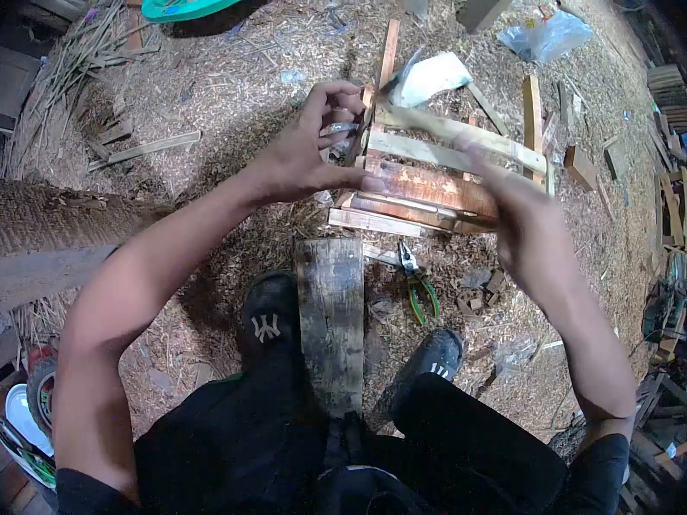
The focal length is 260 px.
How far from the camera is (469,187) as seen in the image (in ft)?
0.810

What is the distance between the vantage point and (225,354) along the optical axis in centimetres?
53.3

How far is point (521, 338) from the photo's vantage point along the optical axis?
1.754 ft

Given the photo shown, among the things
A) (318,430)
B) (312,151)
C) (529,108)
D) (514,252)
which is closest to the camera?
(514,252)

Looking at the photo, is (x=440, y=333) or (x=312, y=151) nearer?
(x=312, y=151)

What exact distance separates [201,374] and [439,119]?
2.235 feet

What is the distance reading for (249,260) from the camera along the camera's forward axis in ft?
1.592

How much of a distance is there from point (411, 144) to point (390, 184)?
0.050 meters

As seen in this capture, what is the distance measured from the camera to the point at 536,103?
0.248 metres

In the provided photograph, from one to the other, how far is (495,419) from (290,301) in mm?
403

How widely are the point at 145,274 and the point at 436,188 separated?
28.8 centimetres

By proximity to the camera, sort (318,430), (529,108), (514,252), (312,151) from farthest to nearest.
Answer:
(318,430), (529,108), (312,151), (514,252)

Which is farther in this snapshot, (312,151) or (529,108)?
(529,108)

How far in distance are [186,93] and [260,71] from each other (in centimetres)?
16.5

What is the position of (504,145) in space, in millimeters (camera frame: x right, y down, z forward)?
(190, -133, 247)

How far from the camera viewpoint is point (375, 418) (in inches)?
20.99

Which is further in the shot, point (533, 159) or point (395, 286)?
point (395, 286)

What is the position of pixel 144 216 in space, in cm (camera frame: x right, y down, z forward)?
(-27.3, -6.0, 28.4)

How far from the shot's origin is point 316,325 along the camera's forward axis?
45.5 cm

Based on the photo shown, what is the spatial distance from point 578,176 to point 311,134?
2.406ft

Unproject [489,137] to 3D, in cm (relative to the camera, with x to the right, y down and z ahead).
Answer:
(16.7, -13.8, 24.5)

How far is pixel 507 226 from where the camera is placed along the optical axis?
185 millimetres

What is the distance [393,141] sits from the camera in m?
0.245
